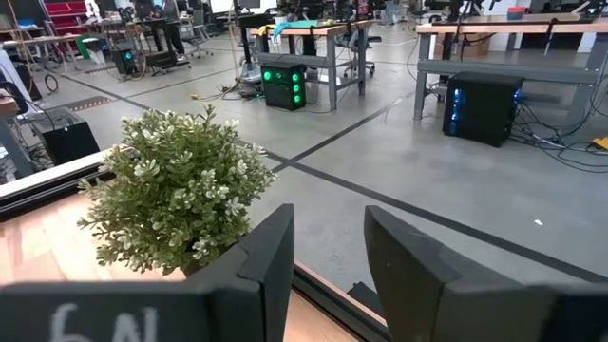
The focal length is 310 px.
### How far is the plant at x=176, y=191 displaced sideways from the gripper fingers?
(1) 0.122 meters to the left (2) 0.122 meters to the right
(1) 0.122 meters to the left

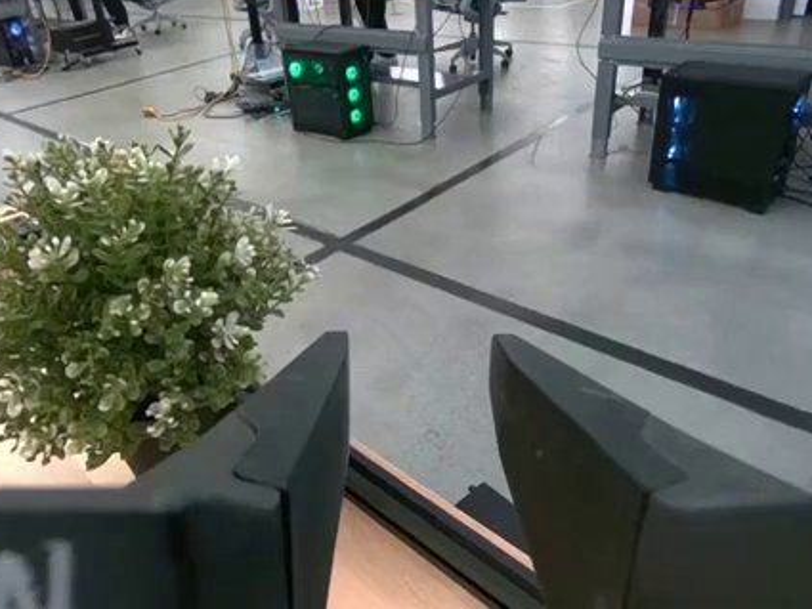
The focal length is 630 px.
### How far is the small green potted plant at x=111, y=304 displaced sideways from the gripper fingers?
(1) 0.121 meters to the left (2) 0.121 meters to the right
(1) 0.121 meters to the left

